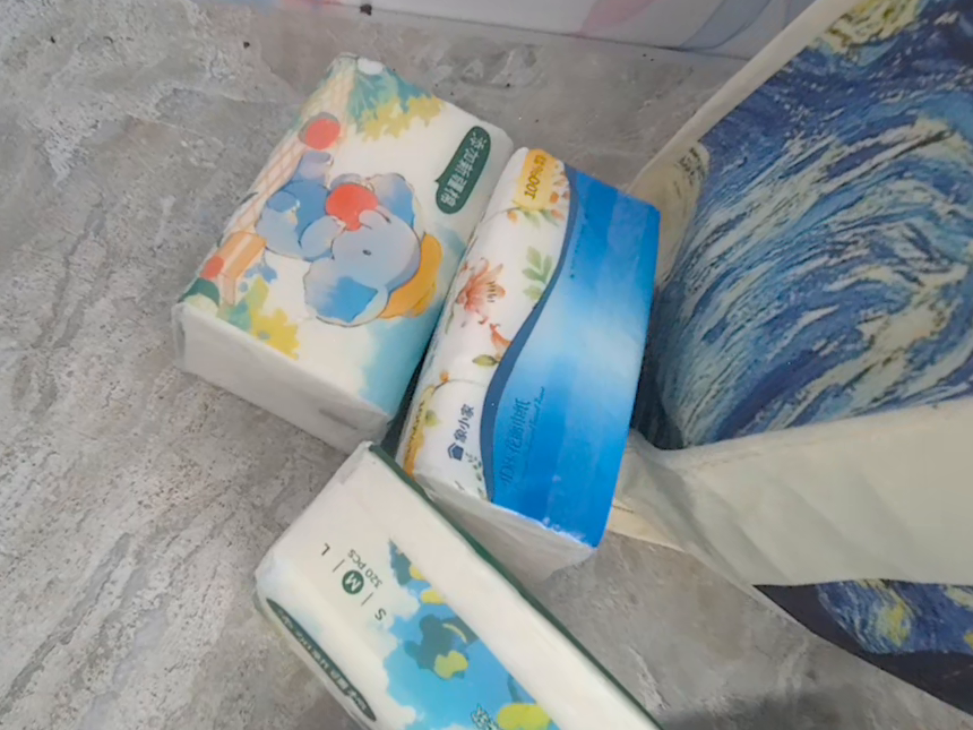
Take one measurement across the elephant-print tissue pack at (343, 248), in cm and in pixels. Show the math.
True size ≈ 14.3 cm
Edge pixels: (262, 407), (424, 92)
Size in the image = √((424 - 262)² + (407 - 92)²) = 354 px
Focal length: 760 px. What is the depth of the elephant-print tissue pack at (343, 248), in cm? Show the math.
Depth = focal length × true size / size in the image = 760 × 14.3 / 354 = 30.7 cm
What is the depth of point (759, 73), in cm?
27.8
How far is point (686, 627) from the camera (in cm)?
33.1
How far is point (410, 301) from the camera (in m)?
0.292
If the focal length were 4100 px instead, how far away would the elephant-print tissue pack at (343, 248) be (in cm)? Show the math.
Depth = focal length × true size / size in the image = 4100 × 14.3 / 354 = 165.6 cm
